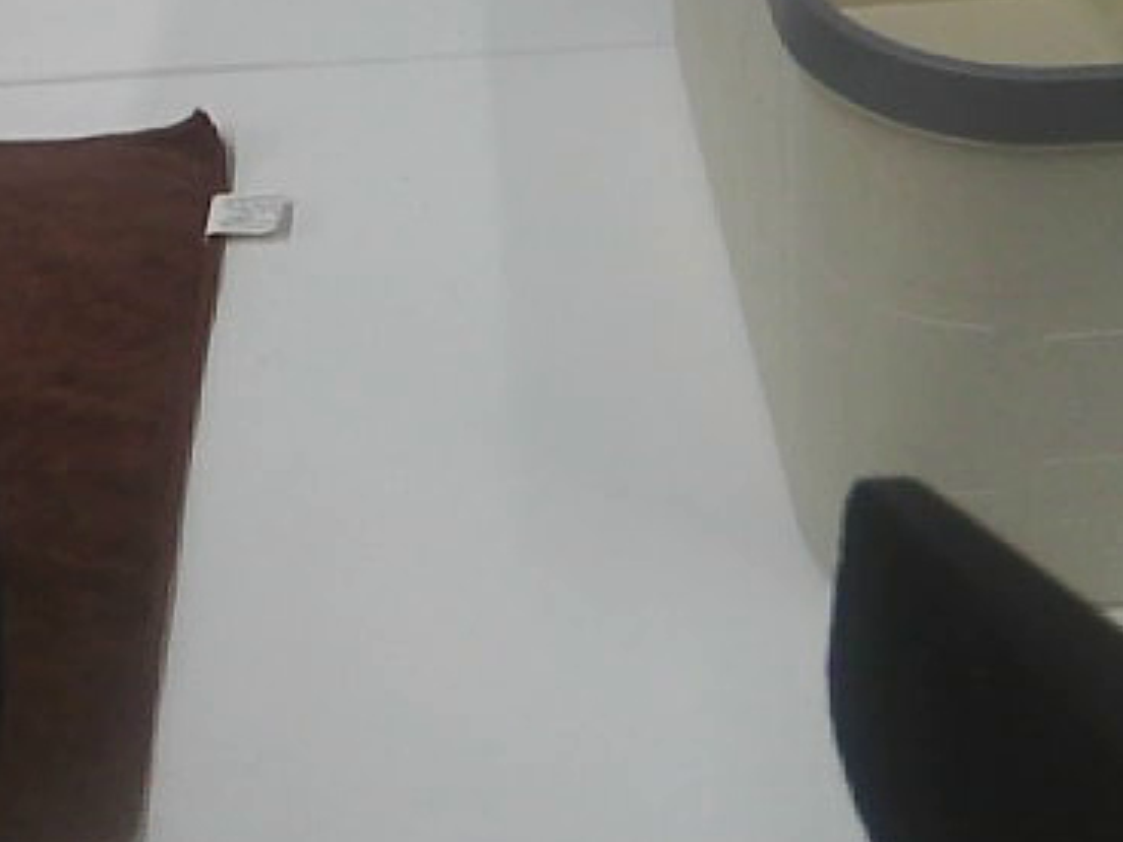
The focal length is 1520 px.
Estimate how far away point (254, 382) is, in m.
0.528
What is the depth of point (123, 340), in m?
0.543
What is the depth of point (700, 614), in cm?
44.9
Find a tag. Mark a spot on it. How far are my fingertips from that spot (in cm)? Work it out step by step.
Where the fingertips would meet: pixel (412, 594), depth ≈ 12.0 cm
Tag: pixel (245, 221), depth ≈ 58.3 cm
Forward = object depth - fingertip depth = 58.3 - 12.0 = 46.3 cm
Right of the fingertips ≈ -6.3 cm
Down from the fingertips ≈ -2.2 cm
Distance = √(forward² + right² + down²) = √(46.3² + (-6.3)² + (-2.2)²) = 46.8 cm
